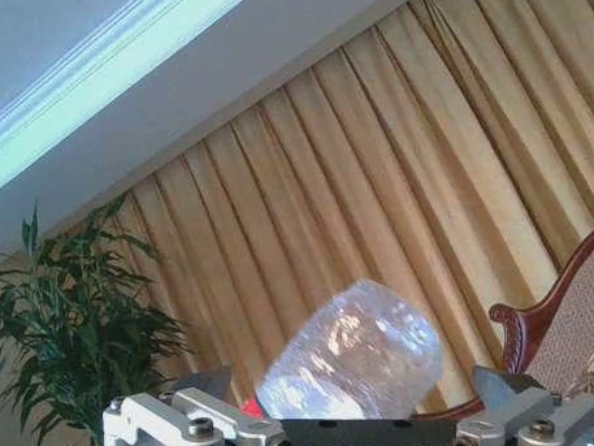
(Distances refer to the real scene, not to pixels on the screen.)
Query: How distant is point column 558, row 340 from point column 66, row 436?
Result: 2.54 m
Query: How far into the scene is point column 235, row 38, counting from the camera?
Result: 2.00 m
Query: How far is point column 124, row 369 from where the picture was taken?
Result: 2.02 m
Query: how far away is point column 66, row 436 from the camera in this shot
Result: 2.77 m
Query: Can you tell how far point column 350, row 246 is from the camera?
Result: 2.42 m
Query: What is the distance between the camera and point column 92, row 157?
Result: 2.38 m
